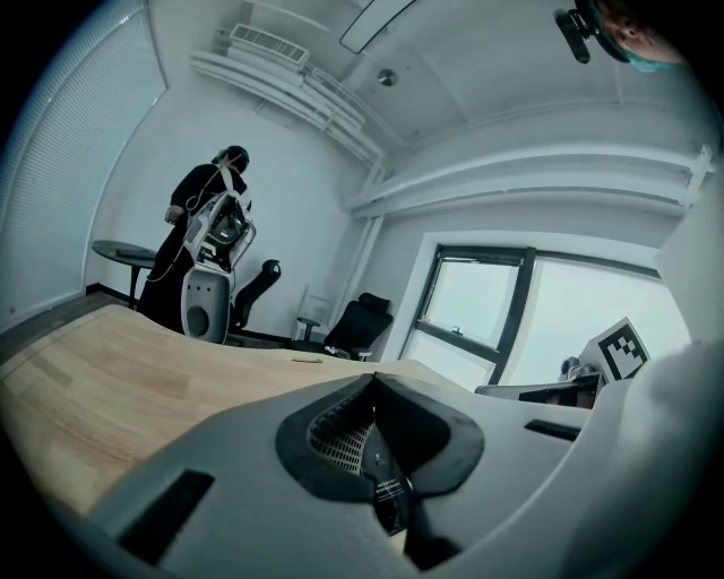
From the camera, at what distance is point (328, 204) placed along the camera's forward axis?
2.14 m

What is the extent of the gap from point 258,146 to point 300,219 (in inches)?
41.52

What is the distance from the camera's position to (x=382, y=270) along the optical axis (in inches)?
79.53

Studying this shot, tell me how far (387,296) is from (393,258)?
46.2 centimetres

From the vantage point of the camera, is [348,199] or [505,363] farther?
[348,199]

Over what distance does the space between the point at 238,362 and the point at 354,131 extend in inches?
95.39

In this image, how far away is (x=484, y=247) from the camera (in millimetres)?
1392

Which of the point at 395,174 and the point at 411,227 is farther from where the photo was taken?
the point at 395,174

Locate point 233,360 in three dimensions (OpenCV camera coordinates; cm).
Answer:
(-36.5, 19.4, 38.1)

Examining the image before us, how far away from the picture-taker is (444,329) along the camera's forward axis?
152.4cm

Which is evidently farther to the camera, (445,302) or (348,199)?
(348,199)

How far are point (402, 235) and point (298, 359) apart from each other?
1.76m

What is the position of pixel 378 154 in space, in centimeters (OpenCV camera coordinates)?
(14.9, -173.0, 184.5)

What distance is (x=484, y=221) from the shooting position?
3.893 ft

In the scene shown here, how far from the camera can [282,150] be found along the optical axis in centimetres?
163.2

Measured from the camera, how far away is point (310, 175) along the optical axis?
191.8 cm

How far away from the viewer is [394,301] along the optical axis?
1.74 metres
